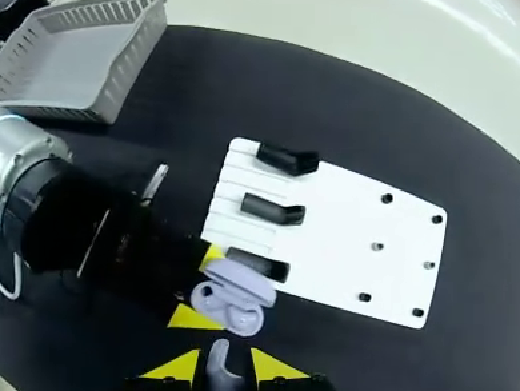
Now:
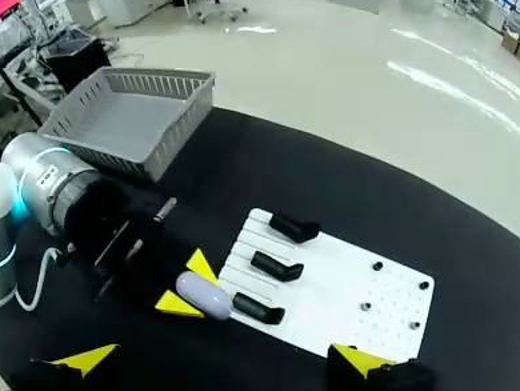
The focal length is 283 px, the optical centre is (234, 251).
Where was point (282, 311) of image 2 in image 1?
[286, 266]
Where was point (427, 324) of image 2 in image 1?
[441, 263]
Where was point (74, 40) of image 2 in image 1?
out of view
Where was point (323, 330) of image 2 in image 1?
[334, 279]
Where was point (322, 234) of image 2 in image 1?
[322, 164]
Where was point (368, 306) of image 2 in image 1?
[380, 246]
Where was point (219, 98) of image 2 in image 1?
[172, 15]
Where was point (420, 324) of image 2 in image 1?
[435, 264]
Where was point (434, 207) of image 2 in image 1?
[440, 128]
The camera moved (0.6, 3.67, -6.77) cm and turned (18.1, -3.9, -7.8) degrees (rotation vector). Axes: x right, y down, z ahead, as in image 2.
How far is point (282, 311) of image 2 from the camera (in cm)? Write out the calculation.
Same point in image 1: (286, 266)
Lens distortion: small
Corrected for the turn = (286, 266) rotated by (-18.1, 3.9, 7.8) degrees = (302, 370)
Disparity in y = 370 - 311 = 59 px
Pixels from centre = 370 - 251 = 119 px
Depth = (focal length · move down - pixels from centre · move ahead) / disparity = (283 · 3.67 - 119 · (-6.77)) / 59 = (1038.61 - (-805.63)) / 59 = 1844.24 / 59 = 31.3 cm
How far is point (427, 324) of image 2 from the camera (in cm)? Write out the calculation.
Same point in image 1: (441, 263)
Lens distortion: too large to triangulate
Estimated depth ≈ 32.1 cm
